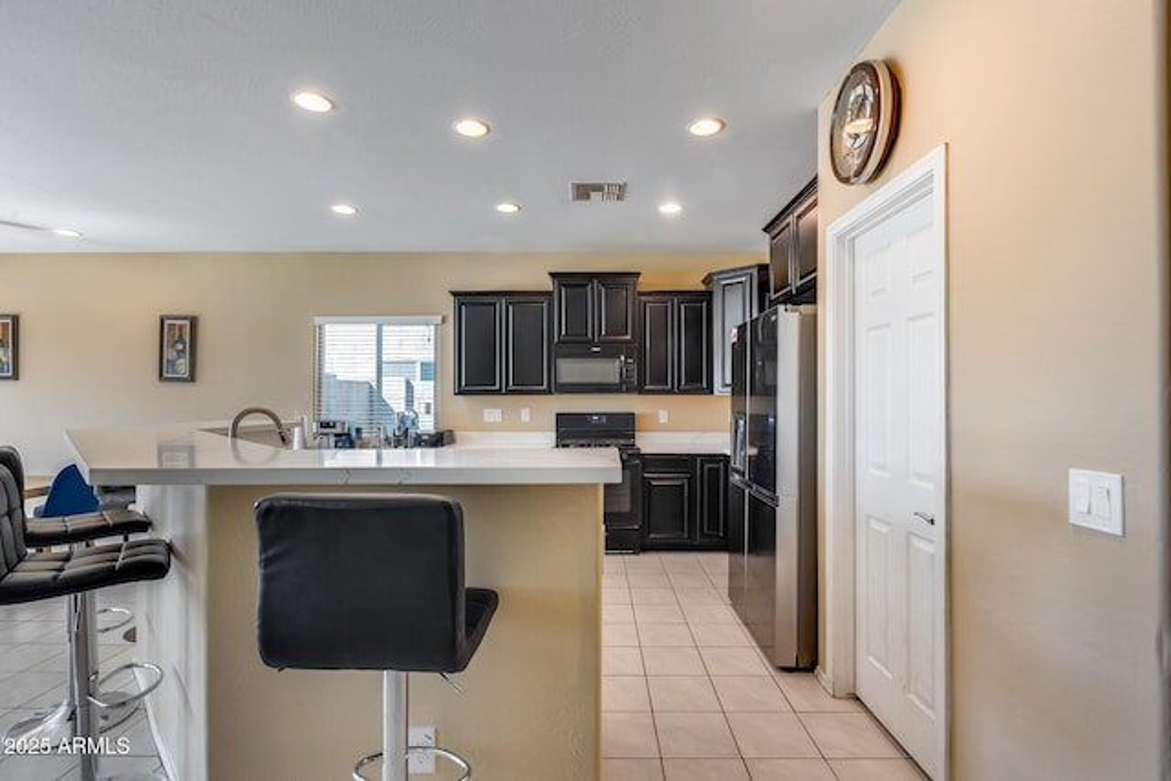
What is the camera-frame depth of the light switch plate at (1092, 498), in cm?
114.3
